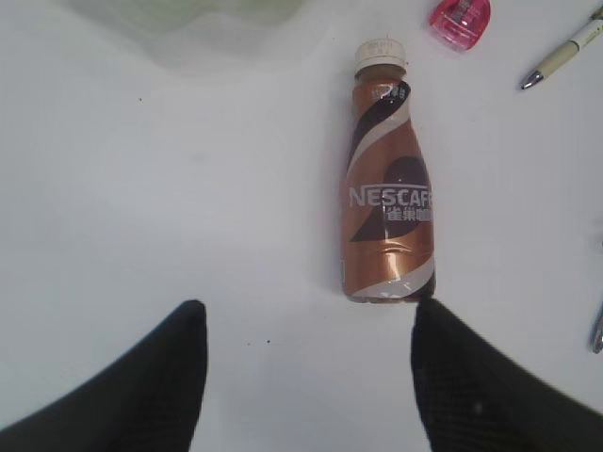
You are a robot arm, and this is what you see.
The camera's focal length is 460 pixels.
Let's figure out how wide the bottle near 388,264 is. 5 cm.
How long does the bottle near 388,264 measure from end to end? 16 cm.
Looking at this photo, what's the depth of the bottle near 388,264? 26 cm.
